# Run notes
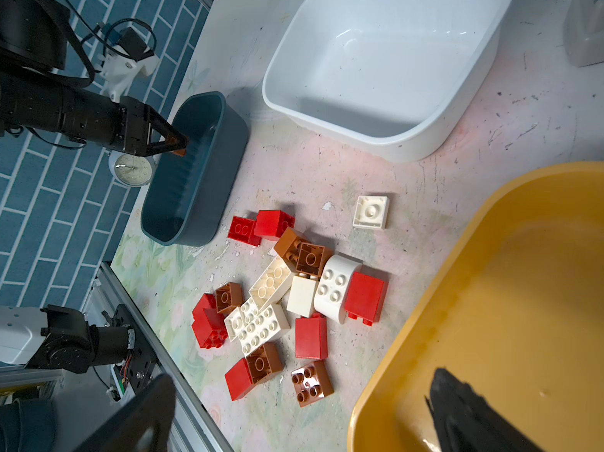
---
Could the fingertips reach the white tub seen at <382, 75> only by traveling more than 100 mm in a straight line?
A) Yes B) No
A) Yes
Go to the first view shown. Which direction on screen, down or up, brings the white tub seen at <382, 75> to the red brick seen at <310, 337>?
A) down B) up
A) down
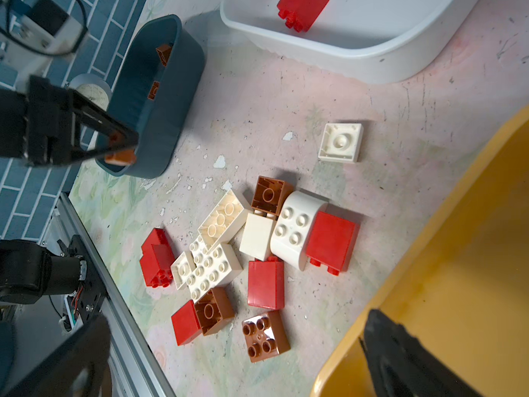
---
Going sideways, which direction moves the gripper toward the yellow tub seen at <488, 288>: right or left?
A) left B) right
B) right
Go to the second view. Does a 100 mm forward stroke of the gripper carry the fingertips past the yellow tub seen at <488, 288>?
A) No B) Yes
B) Yes
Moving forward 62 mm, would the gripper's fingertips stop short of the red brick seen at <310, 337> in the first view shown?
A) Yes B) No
A) Yes
